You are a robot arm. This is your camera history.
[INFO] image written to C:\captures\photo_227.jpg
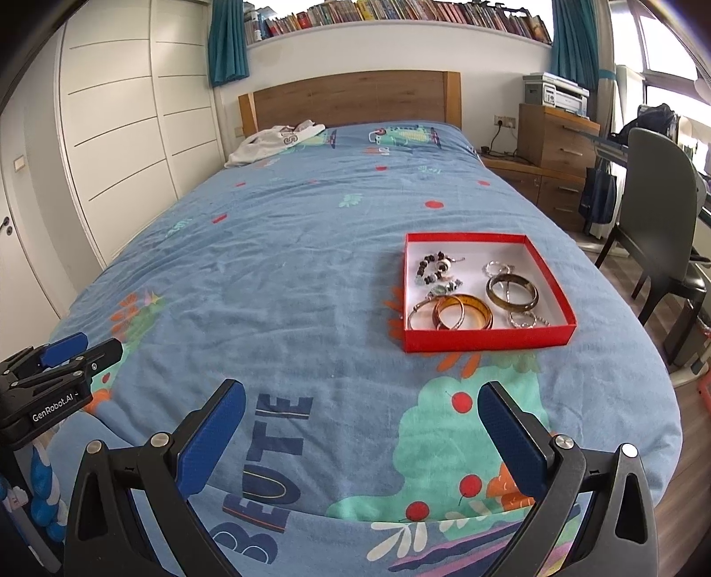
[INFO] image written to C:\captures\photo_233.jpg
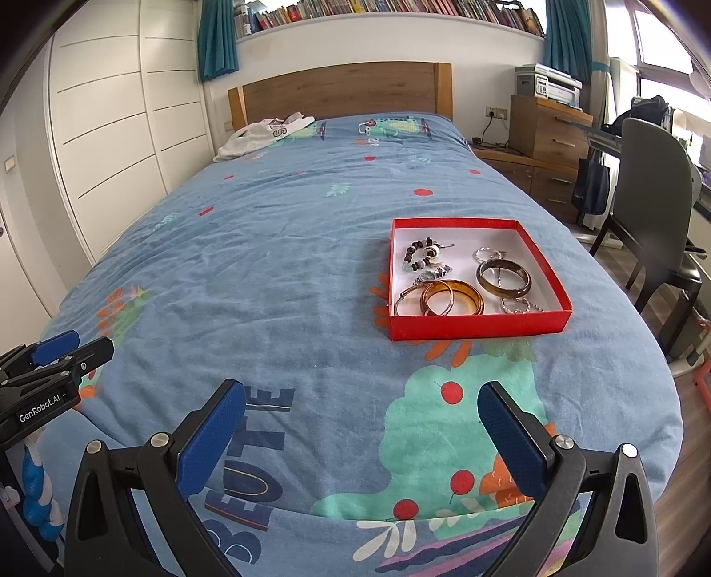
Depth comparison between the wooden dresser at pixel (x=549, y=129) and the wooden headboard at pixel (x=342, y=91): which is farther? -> wooden headboard
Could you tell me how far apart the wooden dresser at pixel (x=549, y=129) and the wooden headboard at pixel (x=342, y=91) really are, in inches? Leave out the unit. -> 53.4
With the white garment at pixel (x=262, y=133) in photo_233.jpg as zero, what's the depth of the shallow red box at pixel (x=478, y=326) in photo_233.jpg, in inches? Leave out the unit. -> -40.6
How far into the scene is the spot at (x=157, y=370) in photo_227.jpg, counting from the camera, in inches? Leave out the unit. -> 11.5
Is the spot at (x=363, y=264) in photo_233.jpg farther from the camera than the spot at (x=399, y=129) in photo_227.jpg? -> no
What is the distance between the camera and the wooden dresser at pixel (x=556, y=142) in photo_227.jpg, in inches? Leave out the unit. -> 45.7
